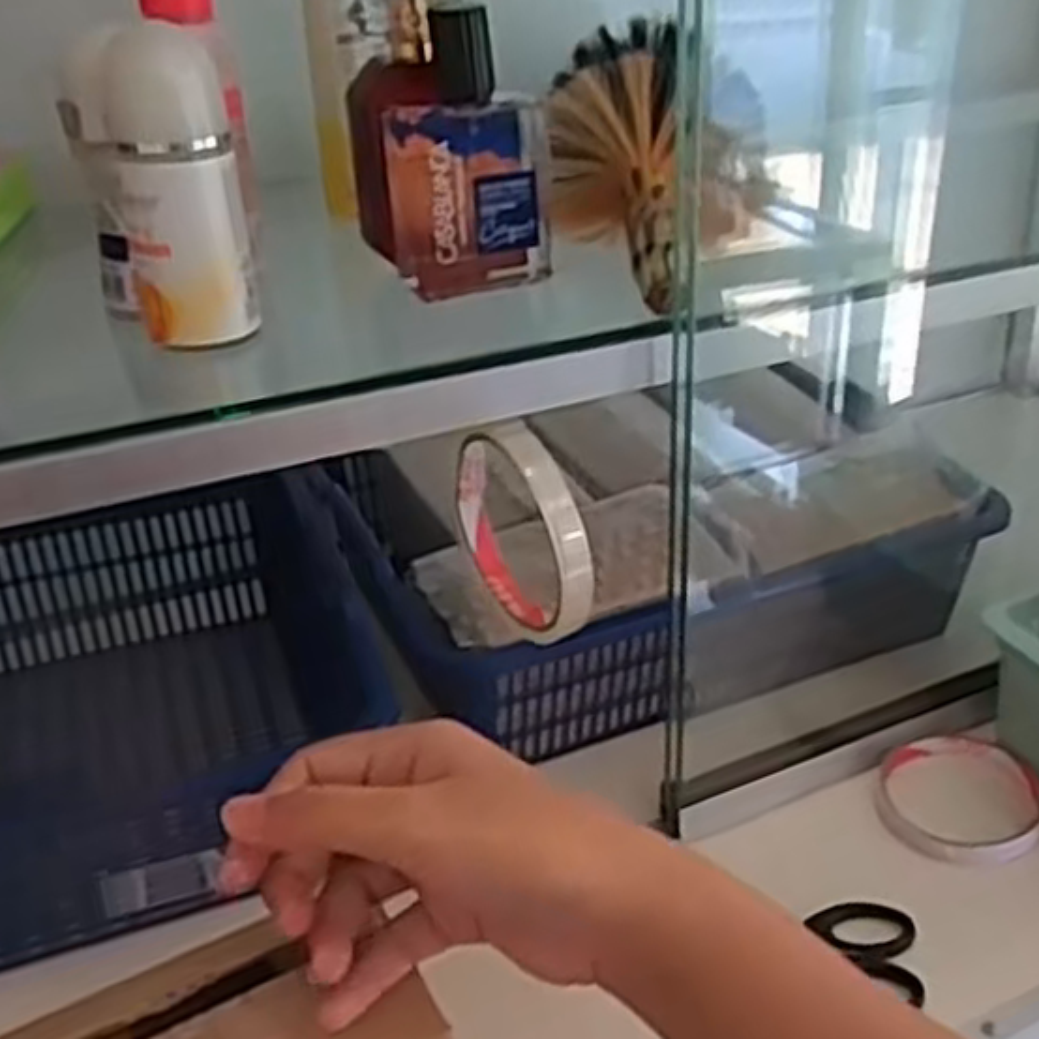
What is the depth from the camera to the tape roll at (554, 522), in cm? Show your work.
Opposite edges: (477, 430), (567, 637)
True span across the line of sight ≈ 8.9 cm
Span in pixels = √((567 − 477)² + (637 − 430)²) = 226 px
Focal length ≈ 1250 px
Distance = focal length × true span / span in pixels = 1250 × 8.9 / 226 = 49.2 cm
